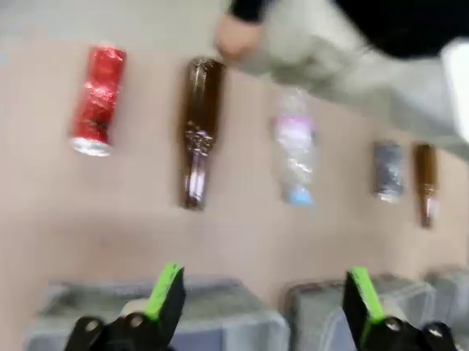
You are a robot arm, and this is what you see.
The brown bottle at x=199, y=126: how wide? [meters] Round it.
0.04
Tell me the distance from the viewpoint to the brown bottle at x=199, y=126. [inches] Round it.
14
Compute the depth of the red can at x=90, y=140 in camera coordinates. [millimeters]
295
